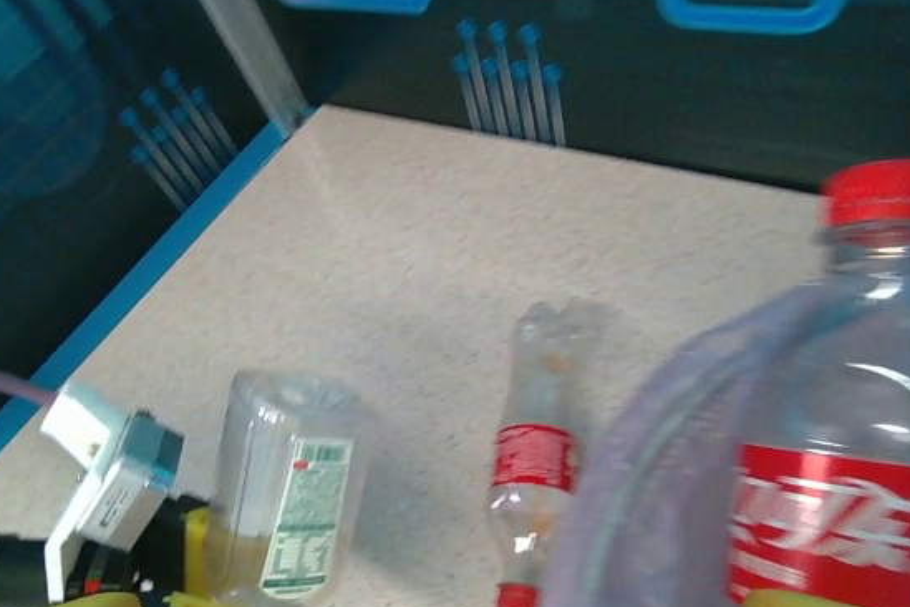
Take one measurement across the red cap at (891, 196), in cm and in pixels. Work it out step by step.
Real size: about 1.6 cm
Endpoints: (890, 161), (892, 219)
Size in pixels = sqrt((892 - 890)^2 + (219 - 161)^2) = 58 px
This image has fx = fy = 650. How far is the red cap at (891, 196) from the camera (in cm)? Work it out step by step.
Depth = focal length * real size / size in pixels = 650 * 1.6 / 58 = 17.9 cm
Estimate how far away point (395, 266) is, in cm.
67.8
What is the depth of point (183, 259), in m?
0.80
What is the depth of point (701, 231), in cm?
58.5
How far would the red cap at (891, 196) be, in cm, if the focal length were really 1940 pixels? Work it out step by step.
Depth = focal length * real size / size in pixels = 1940 * 1.6 / 58 = 53.5 cm
